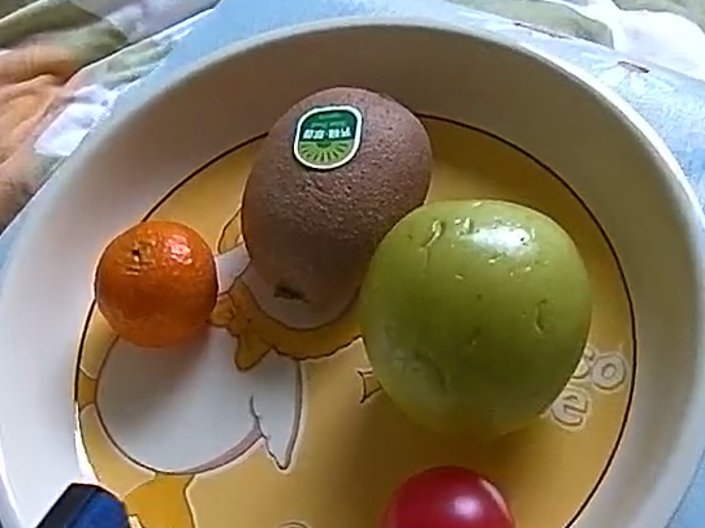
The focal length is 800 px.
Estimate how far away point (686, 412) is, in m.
0.173
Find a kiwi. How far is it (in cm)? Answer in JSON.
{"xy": [336, 193], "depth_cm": 20.5}
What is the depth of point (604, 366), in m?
0.209
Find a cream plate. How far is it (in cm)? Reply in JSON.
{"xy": [684, 268], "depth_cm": 19.4}
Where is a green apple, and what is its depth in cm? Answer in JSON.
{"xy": [476, 316], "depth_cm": 16.7}
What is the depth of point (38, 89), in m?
0.584
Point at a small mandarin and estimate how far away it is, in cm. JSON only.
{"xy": [154, 284], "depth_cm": 20.3}
